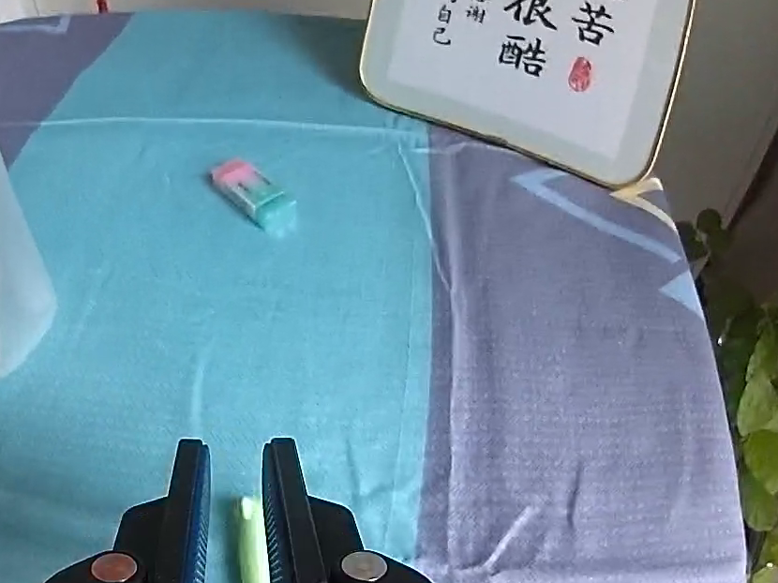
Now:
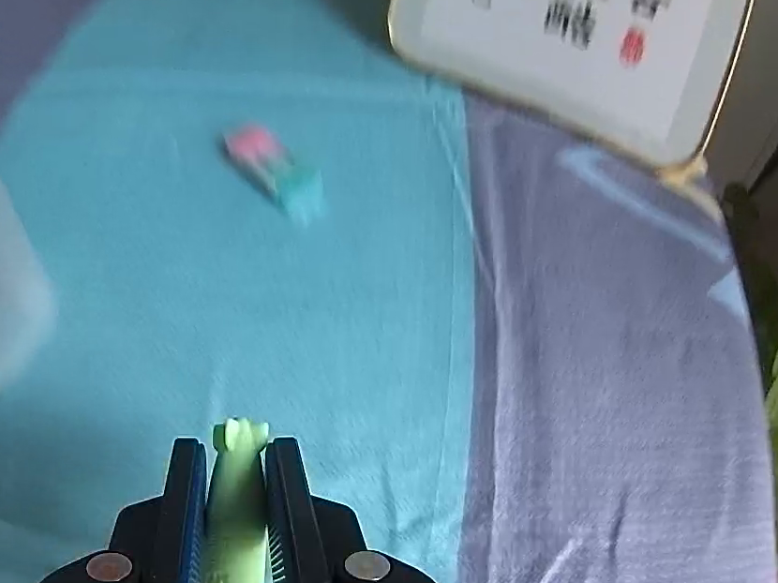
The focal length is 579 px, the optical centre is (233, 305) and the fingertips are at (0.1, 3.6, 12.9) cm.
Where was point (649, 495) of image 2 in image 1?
[605, 468]
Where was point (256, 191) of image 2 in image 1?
[237, 212]
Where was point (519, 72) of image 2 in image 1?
[479, 105]
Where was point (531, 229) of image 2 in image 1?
[487, 237]
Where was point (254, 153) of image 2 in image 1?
[236, 181]
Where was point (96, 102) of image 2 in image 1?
[97, 136]
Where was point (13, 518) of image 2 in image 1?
[9, 487]
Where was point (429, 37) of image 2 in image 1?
[396, 77]
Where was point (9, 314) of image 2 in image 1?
[17, 311]
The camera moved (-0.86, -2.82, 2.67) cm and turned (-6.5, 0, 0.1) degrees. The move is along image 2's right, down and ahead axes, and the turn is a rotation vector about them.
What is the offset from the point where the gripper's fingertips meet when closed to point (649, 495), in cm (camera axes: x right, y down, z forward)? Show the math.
Same point in image 1: (605, 468)
Lens distortion: too large to triangulate
Depth ≈ 16.5 cm
Right of the camera ≈ 15.4 cm
Down from the camera ≈ 7.0 cm
From the fingertips = (right, down, depth) − fingertips = (15.4, 7.0, 16.5) − (0.1, 3.6, 12.9) = (15.3, 3.4, 3.6) cm
Is that point where the fingertips would close? no
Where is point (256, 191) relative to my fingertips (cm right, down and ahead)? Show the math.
Same point in image 1: (237, 212)
Lens distortion: small
Without the rotation = (237, 212) rotated by (6.5, 0, -0.1) degrees = (237, 143)
Disparity in y = 143 − 191 = -48 px
Pixels from centre = 143 − 305 = -162 px
Depth = (focal length × move down − pixels from centre × move ahead) ÷ disparity = (579 × (-2.82) − (-162) × 2.67) ÷ (-48) = (-1632.78 − (-432.54)) ÷ (-48) = -1200.24 ÷ (-48) = 25.0 cm
Right of the camera = (x − centre x) × depth ÷ focal length = (256 − 233) × 25.0 ÷ 579 = 1.0 cm
Down from the camera = (y − centre y) × depth ÷ focal length = (191 − 305) × 25.0 ÷ 579 = -4.9 cm
From the fingertips = (right, down, depth) − fingertips = (1.0, -4.9, 25.0) − (0.1, 3.6, 12.9) = (0.9, -8.5, 12.1) cm
Is that point where the fingertips would close? no
